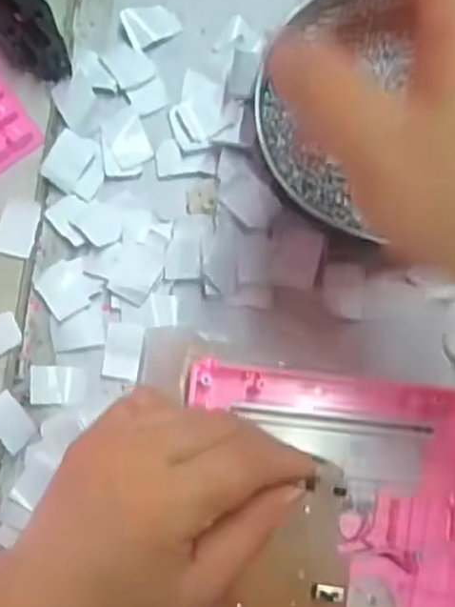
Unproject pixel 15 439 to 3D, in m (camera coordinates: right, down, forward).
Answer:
(-0.109, 0.069, 0.337)

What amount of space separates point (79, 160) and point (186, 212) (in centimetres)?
6.5

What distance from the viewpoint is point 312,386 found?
13.06 inches

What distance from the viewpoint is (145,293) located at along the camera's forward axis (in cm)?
36.1

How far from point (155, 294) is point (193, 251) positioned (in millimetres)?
29

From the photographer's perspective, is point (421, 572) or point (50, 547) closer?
point (50, 547)

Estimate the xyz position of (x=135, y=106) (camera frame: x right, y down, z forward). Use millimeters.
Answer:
(-52, -103, 391)

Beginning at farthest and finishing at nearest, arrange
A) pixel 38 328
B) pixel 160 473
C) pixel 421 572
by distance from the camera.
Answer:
1. pixel 38 328
2. pixel 421 572
3. pixel 160 473

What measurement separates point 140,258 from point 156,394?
0.102 metres

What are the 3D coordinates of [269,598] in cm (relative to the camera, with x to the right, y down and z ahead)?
(2.0, 13.2, 29.8)

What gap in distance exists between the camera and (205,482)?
23.7cm

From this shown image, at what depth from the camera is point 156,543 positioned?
0.734 feet

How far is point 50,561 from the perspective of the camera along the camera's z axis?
0.233 metres

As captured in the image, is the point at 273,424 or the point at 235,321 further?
the point at 235,321

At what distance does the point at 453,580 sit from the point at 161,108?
0.276 m

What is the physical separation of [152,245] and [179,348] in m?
0.064

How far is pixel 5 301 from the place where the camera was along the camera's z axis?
1.147 ft

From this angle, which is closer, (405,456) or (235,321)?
(405,456)

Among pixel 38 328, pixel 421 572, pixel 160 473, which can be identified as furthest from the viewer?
pixel 38 328

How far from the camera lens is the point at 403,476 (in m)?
0.320

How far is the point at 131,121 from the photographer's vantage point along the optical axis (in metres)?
0.389

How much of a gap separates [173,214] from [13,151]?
0.297 ft

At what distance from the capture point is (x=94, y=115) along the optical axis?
387mm
